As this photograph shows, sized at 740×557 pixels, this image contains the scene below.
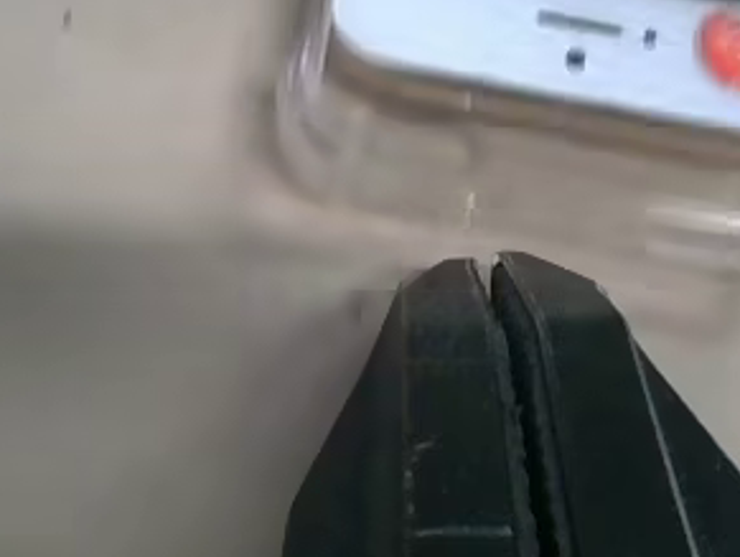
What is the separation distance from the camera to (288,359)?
3.98 inches

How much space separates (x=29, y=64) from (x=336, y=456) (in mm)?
62

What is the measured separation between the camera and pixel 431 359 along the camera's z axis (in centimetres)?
7.4

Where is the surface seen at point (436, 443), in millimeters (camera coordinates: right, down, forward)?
(4, 11, 67)

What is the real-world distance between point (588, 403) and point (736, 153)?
0.159 feet

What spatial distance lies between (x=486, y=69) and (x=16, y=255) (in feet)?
0.167

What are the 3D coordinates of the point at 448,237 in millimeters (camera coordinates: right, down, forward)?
(8, -4, 107)

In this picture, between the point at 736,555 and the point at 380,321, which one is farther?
the point at 380,321

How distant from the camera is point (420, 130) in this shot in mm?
105

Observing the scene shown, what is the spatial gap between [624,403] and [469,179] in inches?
1.71

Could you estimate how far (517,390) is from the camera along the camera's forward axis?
0.235ft

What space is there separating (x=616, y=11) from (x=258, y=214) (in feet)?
0.141

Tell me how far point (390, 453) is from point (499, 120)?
0.049 m

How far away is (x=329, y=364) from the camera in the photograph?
0.101 meters

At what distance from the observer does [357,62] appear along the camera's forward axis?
0.332 ft

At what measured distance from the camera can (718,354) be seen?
10.5 cm

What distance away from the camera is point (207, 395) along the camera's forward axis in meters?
0.099

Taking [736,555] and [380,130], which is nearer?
[736,555]

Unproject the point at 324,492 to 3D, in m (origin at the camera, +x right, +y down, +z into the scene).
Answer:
(-0.003, 0.014, 0.067)

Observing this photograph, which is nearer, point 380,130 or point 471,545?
point 471,545

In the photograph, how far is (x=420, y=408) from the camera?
0.229 ft
